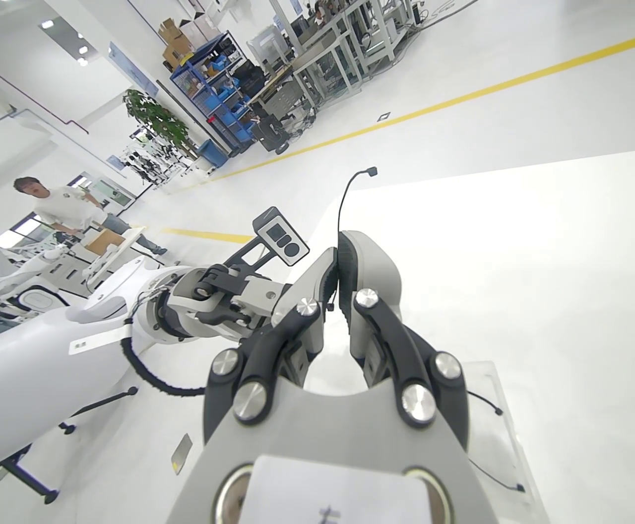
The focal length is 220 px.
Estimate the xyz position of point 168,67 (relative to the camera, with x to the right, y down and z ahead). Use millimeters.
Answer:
(-2987, -3156, 3919)

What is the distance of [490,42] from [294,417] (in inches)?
128.37

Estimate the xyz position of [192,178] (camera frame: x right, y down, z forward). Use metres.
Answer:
(-3.401, -1.558, 5.181)

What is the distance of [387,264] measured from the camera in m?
0.10

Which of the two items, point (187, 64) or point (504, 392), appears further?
point (187, 64)

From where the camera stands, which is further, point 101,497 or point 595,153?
point 101,497

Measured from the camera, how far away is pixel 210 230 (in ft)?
9.67

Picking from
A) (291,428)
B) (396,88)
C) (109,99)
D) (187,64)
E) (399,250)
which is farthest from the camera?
(109,99)

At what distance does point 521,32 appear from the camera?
1969mm

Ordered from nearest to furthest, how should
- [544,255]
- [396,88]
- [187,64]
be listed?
[544,255] → [396,88] → [187,64]

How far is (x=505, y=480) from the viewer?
173mm

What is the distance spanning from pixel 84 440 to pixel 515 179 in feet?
10.50

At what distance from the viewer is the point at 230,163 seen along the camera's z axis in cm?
465.3

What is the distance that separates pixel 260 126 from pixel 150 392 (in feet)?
11.64

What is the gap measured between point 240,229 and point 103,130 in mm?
5177

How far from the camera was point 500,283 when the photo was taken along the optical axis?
0.26m

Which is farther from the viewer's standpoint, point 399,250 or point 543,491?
point 399,250

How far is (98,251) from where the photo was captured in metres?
2.04

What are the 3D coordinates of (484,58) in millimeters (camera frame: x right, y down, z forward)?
(1361, -1711, 2029)

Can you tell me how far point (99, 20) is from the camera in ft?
10.73

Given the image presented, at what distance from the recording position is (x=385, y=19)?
2954 mm

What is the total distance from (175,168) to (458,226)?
268.44 inches

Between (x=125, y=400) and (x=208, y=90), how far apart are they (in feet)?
15.20
